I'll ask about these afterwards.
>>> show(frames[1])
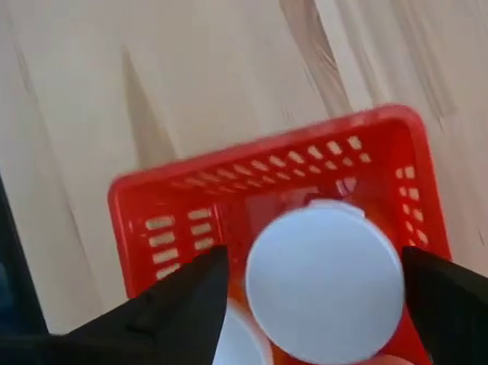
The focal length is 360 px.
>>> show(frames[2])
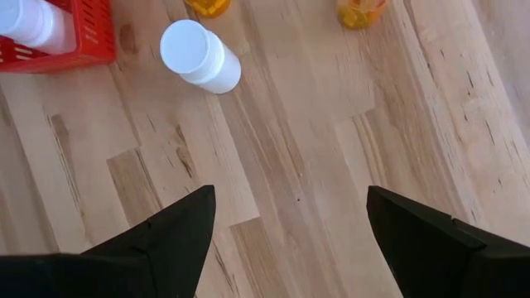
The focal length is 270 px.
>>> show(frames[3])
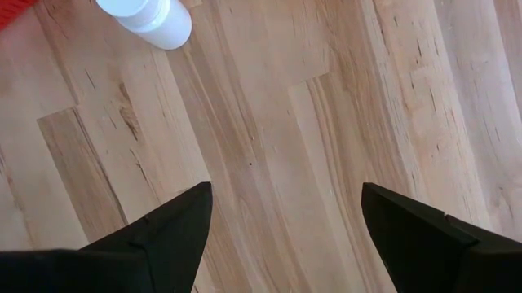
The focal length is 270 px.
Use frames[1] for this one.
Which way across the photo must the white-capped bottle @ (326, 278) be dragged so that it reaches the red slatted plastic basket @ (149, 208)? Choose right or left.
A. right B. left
B
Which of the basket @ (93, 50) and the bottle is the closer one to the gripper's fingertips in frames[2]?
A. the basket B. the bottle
B
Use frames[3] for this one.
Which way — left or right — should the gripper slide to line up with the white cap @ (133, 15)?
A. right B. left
B
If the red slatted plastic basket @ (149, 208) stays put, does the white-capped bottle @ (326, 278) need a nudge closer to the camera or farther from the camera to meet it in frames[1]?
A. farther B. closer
A
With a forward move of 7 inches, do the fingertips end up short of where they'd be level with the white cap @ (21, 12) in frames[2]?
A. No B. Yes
A
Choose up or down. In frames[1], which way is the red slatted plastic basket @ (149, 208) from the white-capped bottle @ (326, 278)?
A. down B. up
B
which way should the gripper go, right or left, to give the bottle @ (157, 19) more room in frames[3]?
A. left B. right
B
